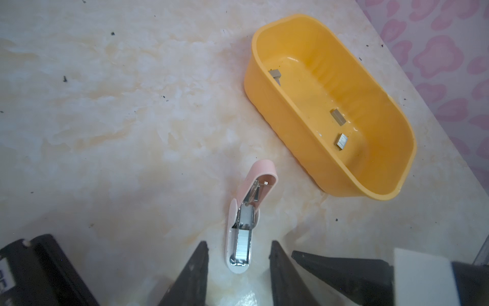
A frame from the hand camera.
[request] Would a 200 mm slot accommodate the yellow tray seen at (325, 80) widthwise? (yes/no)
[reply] yes
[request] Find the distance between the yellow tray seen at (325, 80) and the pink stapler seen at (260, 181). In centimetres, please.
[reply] 23.7
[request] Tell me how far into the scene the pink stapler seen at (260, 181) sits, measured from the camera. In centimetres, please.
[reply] 15.8
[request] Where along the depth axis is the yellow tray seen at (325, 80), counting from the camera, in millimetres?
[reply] 296
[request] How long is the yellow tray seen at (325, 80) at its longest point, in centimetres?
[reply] 24.0
